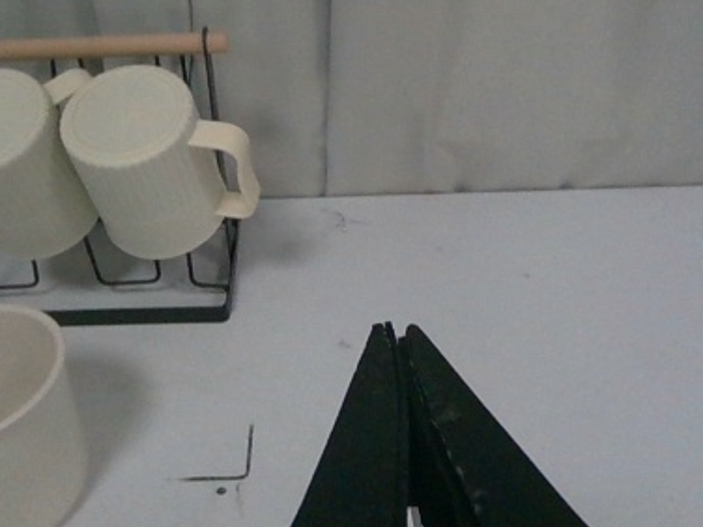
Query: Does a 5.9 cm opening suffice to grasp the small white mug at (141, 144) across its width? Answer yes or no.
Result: No.
